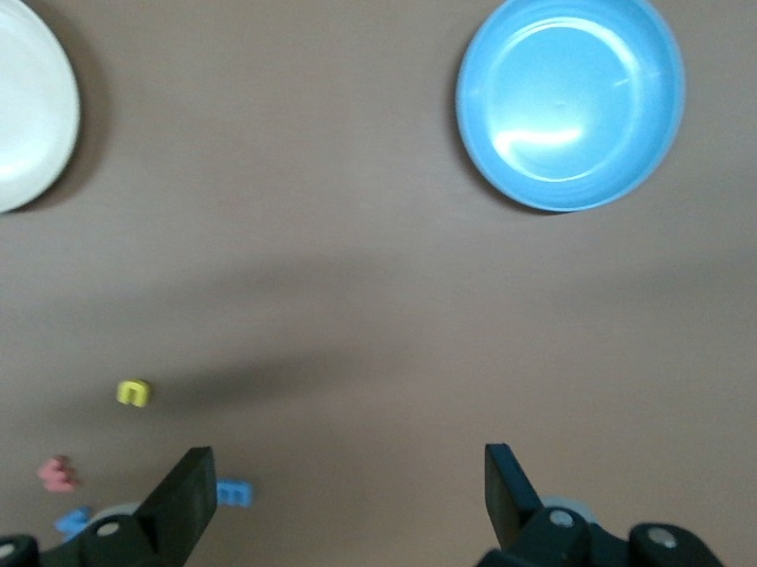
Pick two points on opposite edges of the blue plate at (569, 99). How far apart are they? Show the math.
Physical size ≈ 20.2 cm
Edge pixels: (455, 106), (683, 106)
Size in pixels = 683 - 455 = 228 px
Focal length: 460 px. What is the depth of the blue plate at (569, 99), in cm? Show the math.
Distance = focal length × physical size / size in pixels = 460 × 20.2 / 228 = 40.8 cm
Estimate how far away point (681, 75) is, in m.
0.42
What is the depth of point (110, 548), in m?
0.10
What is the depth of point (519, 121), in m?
0.42
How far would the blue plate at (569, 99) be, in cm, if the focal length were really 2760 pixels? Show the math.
Distance = focal length × physical size / size in pixels = 2760 × 20.2 / 228 = 244.5 cm
